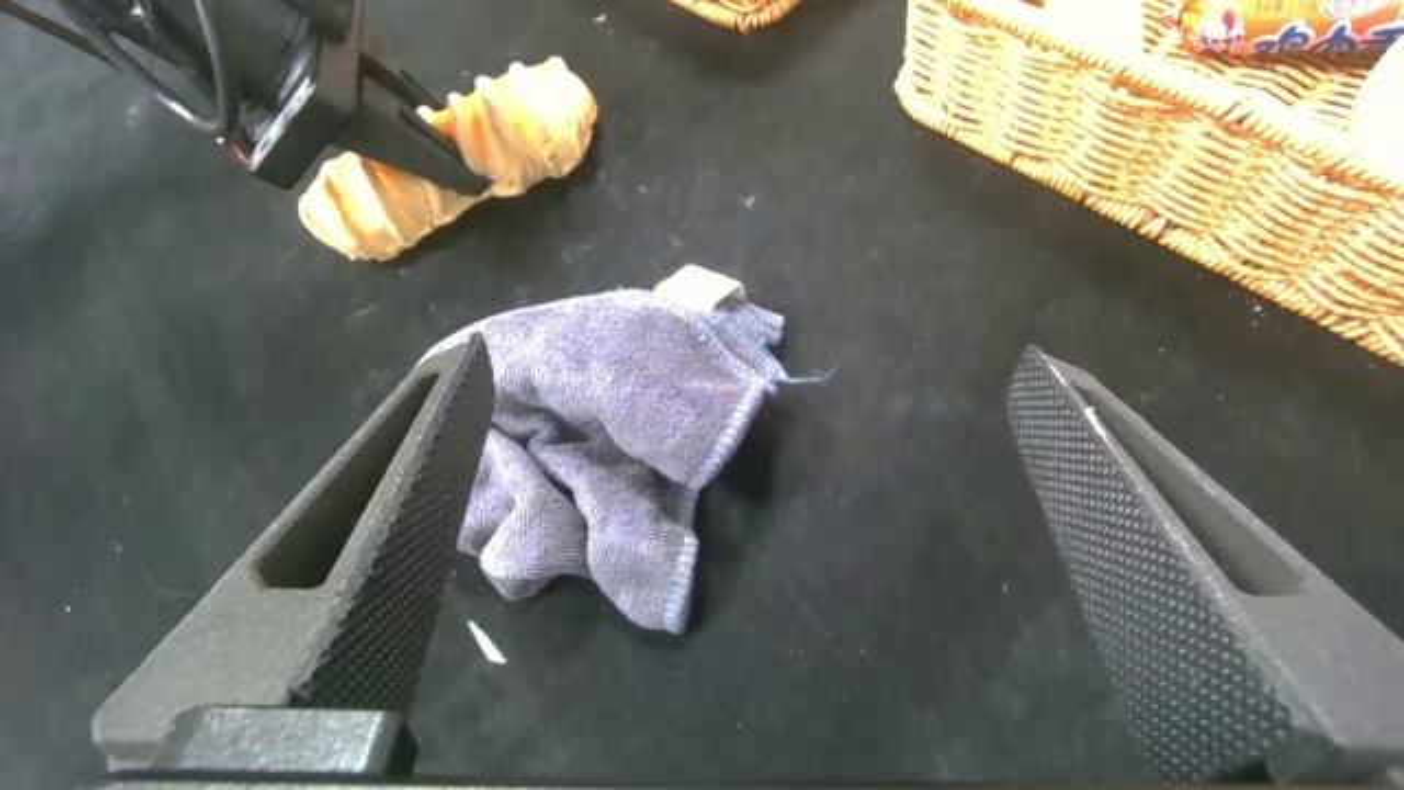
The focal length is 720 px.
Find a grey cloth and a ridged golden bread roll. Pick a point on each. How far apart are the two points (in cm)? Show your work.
Grey cloth: pixel (637, 380), depth ≈ 22.8 cm
Ridged golden bread roll: pixel (518, 128), depth ≈ 31.9 cm
Offset in the image plane ≈ 13.1 cm
Depth offset = 31.9 − 22.8 = 9.1 cm
Distance = √(offset in the image plane² + depth offset²) = √(13.1² + 9.1²) = 16.0 cm
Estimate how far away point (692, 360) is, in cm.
23.8
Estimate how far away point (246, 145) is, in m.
0.271
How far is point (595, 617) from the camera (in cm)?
25.3
